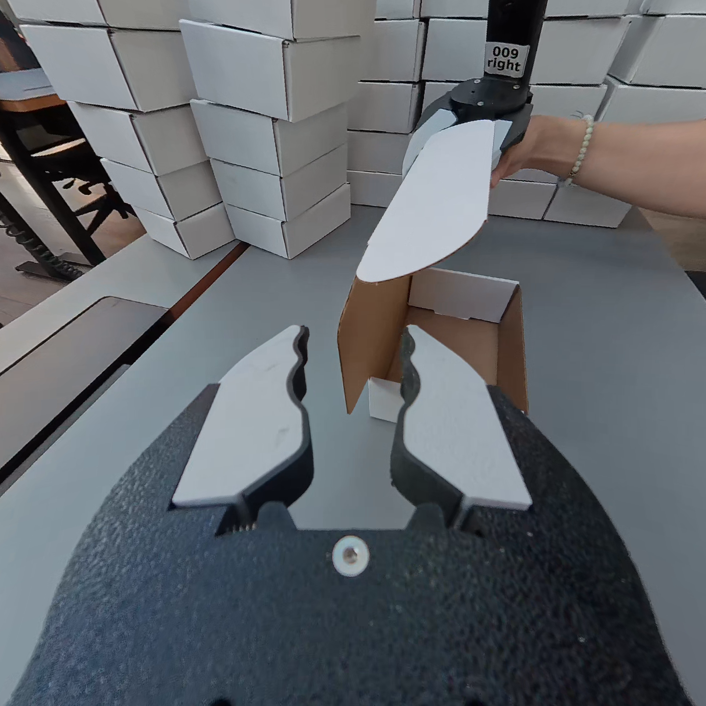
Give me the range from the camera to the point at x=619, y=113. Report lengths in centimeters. 36.1
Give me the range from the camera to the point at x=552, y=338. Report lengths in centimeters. 31.0
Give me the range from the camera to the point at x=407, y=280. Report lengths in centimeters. 29.7
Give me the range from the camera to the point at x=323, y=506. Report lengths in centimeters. 20.8
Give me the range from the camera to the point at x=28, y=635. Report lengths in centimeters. 16.6
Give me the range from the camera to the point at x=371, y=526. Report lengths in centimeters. 20.0
